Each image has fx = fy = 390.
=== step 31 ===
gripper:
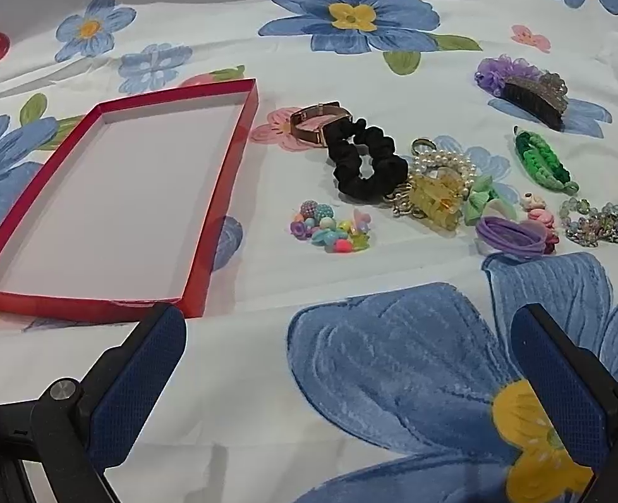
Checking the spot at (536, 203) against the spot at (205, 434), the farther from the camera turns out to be the spot at (536, 203).
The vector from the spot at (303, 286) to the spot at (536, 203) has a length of 19.0 cm.
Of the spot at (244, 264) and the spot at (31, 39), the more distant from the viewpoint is the spot at (31, 39).
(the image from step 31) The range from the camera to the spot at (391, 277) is 23.2 cm.
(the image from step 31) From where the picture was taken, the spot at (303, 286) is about 23.7 cm away.
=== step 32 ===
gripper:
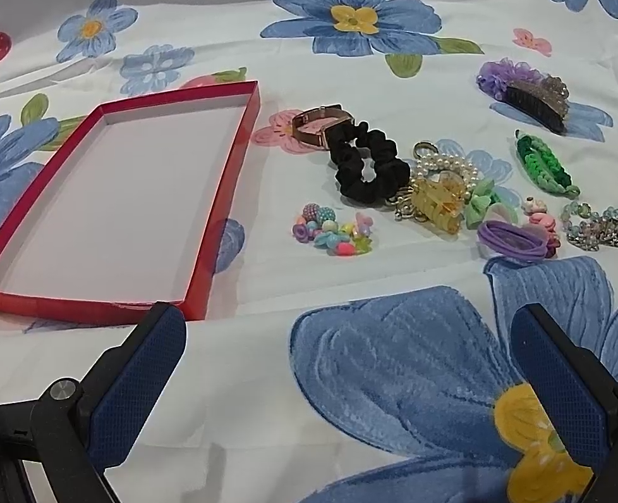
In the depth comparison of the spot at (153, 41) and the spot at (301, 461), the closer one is the spot at (301, 461).
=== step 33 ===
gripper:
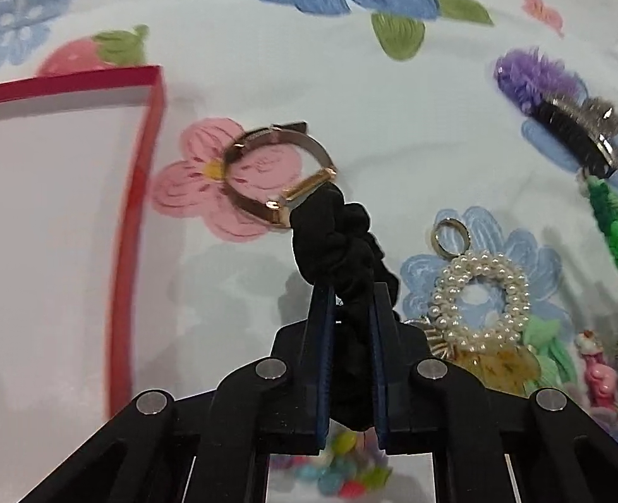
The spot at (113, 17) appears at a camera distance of 23.7 cm.
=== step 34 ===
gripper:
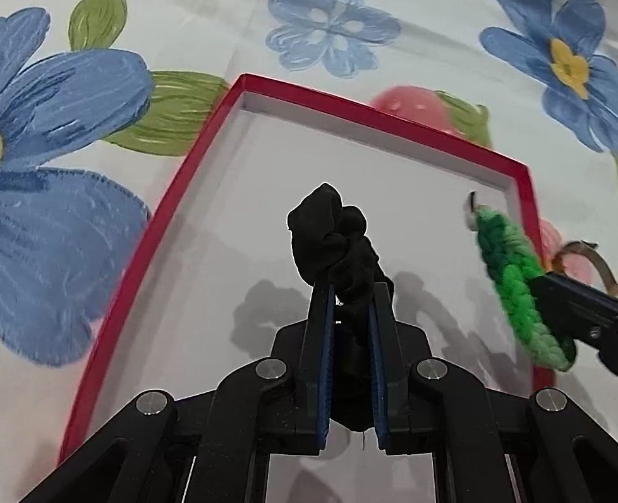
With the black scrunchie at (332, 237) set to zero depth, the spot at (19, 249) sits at 3.6 cm.
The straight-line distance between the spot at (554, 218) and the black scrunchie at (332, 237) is 22.9 cm.
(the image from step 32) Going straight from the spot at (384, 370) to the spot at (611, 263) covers 18.6 cm.
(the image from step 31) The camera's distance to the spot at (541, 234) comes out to 22.9 cm.
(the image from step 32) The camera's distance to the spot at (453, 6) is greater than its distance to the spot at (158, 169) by 20.1 cm.
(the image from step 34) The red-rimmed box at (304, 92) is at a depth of 23.9 cm.
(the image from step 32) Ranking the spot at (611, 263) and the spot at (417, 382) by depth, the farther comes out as the spot at (611, 263).
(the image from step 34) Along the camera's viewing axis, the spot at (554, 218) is 26.1 cm out.
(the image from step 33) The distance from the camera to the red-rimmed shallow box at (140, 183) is 18.0 cm.
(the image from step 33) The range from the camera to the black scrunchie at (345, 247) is 12.5 cm.
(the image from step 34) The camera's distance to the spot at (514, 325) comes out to 14.4 cm.
